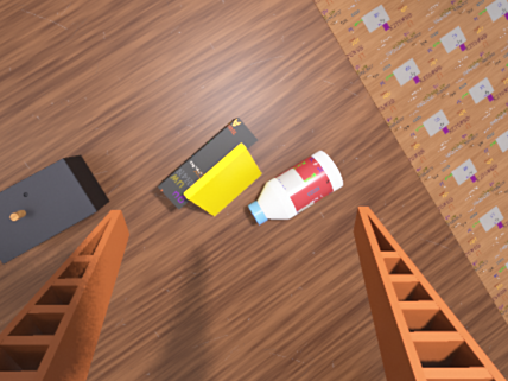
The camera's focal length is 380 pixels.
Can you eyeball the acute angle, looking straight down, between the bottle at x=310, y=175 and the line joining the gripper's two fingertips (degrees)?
29 degrees.
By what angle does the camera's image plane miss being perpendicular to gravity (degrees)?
12 degrees.
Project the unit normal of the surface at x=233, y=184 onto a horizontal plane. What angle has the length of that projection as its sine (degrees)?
58 degrees.
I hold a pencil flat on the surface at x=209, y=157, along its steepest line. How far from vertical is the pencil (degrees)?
90 degrees.
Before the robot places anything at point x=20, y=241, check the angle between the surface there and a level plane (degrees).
0 degrees.
